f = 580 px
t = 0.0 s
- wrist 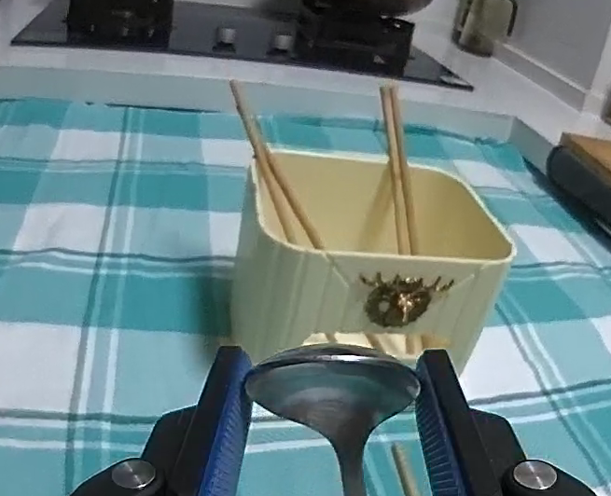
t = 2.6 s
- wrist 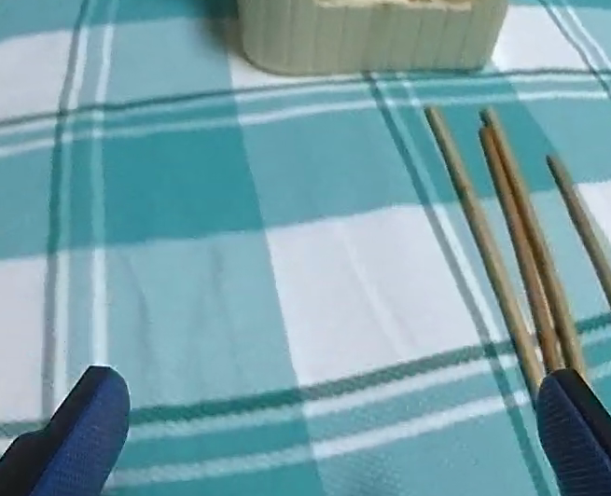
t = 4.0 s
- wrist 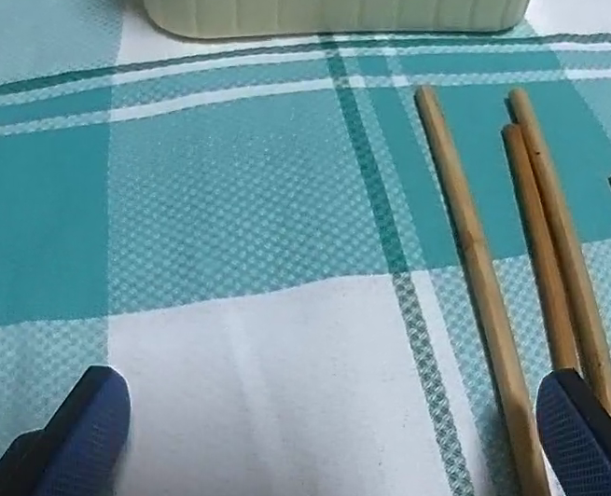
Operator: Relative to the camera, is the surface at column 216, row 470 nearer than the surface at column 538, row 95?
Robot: Yes
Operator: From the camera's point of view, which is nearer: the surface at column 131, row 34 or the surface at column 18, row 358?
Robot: The surface at column 18, row 358
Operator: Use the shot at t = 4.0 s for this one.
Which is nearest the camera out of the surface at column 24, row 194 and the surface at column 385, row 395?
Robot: The surface at column 385, row 395
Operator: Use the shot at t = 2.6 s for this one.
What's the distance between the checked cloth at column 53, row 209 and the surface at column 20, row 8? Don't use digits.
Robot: Twenty centimetres
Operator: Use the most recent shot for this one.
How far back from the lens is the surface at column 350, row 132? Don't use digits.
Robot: Eighteen centimetres
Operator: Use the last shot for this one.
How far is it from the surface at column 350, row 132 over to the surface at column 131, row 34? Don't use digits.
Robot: Ten centimetres
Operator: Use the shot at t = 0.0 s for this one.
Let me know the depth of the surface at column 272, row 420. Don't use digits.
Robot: Thirty-five centimetres
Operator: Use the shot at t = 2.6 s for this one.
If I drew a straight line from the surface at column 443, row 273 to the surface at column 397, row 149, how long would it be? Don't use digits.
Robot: Eight centimetres
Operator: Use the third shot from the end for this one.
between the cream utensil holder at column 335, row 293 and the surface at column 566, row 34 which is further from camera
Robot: The surface at column 566, row 34
